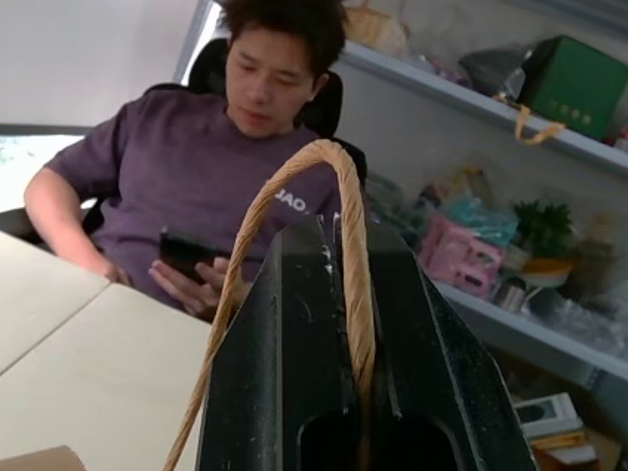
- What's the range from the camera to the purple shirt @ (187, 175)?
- 95.0 cm
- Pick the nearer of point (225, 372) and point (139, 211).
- point (225, 372)
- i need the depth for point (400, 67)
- 142.6 cm
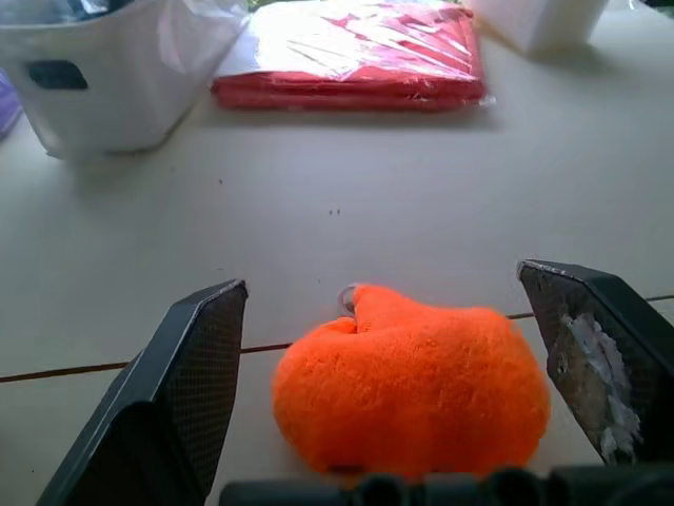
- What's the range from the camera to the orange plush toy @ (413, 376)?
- 12.0 cm
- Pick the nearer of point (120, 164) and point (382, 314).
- point (382, 314)
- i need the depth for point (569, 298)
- 8.0 cm
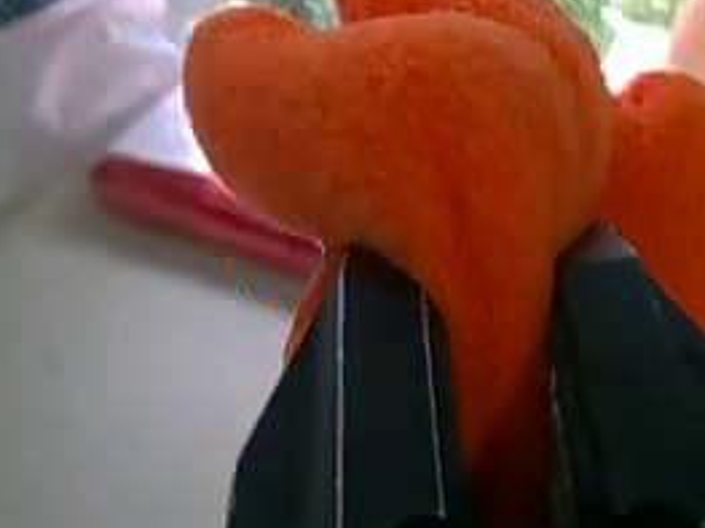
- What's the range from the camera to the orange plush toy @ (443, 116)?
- 7.9 cm
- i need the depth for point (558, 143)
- 8.4 cm
